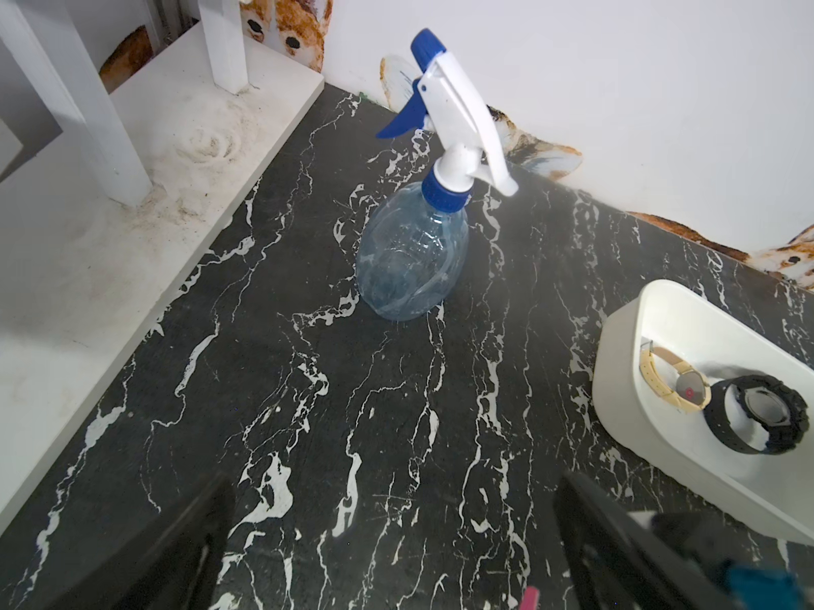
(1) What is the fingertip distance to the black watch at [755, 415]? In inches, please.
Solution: approx 16.6 in
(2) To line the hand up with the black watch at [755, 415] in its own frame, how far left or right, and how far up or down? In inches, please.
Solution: Shift 13.7 in right and 6.1 in down.
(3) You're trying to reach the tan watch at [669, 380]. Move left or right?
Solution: Easy: right.
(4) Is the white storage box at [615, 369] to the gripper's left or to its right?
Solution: Right, judging by the image.
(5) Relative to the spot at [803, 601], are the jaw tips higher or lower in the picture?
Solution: In the picture, the jaw tips appear higher than the spot at [803, 601].
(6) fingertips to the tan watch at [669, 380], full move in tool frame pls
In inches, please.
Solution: It's 11.4 in right, 5.9 in down and 8.7 in forward in the gripper's frame.
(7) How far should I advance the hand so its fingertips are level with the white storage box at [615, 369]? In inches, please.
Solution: 7.2 in forward.
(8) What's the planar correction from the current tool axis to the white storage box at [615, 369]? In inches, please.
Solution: Go 7.8 in right and 4.1 in down.
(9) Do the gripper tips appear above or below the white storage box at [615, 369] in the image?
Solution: In the image, the gripper tips are below the white storage box at [615, 369].
